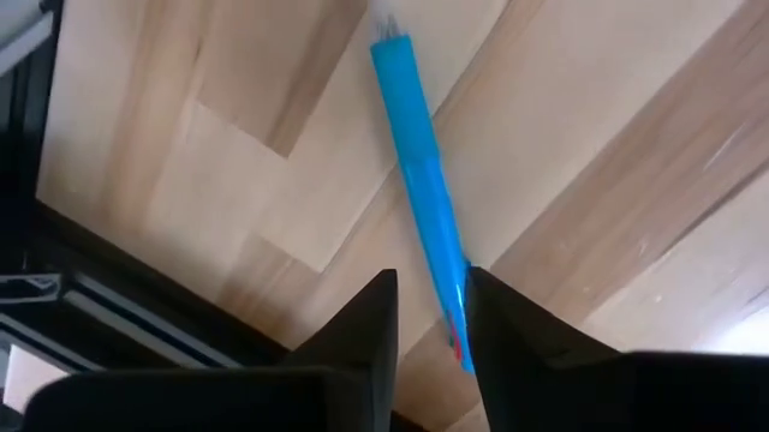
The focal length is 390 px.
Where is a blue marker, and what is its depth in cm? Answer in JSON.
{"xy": [418, 180], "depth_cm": 13.1}
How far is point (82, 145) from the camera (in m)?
0.159
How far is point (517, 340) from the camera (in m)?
0.066
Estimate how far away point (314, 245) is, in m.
0.161
